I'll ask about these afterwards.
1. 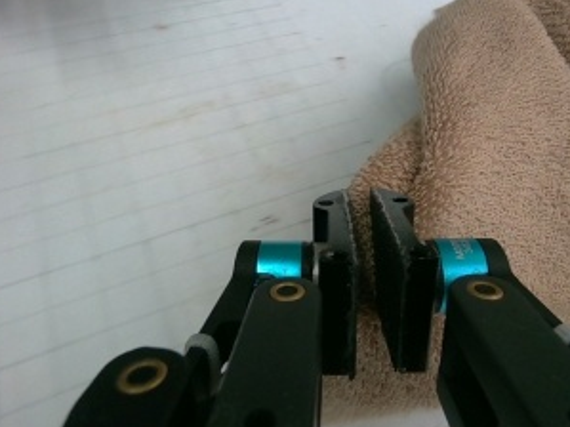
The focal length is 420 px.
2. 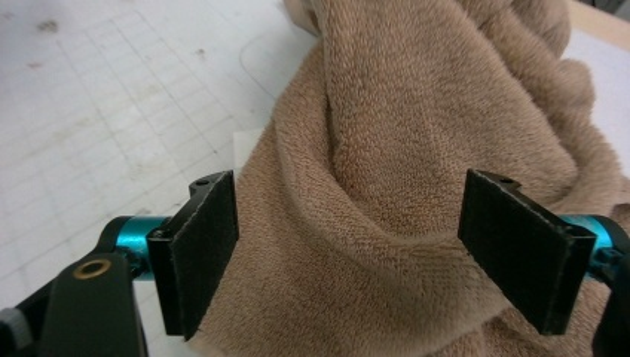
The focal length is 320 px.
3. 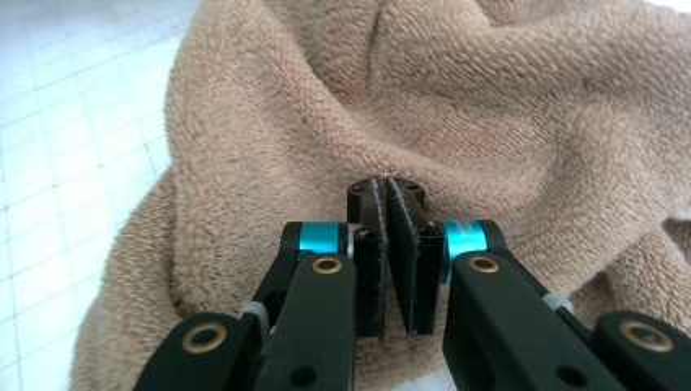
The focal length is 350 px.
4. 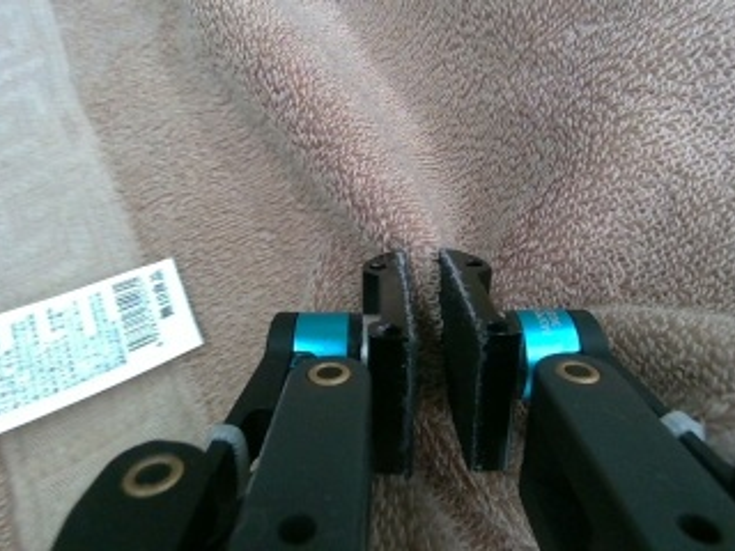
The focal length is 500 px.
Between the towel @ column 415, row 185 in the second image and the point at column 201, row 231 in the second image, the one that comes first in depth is the point at column 201, row 231 in the second image.
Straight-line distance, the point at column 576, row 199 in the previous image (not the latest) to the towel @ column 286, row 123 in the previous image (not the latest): 4.6 inches.
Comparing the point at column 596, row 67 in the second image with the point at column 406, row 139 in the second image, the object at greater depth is the point at column 596, row 67 in the second image.
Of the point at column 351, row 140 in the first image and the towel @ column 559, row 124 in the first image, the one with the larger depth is the point at column 351, row 140 in the first image.
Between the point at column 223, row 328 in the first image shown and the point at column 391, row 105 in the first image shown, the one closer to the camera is the point at column 223, row 328 in the first image shown.
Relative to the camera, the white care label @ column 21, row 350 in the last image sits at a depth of 5.2 inches.
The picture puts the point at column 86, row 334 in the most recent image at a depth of 5.3 inches.
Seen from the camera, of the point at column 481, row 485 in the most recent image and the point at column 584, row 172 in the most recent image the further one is the point at column 584, row 172 in the most recent image.
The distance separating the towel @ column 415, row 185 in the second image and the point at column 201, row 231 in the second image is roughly 4.1 inches.
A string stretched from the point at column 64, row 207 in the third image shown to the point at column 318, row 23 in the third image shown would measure 5.9 inches.
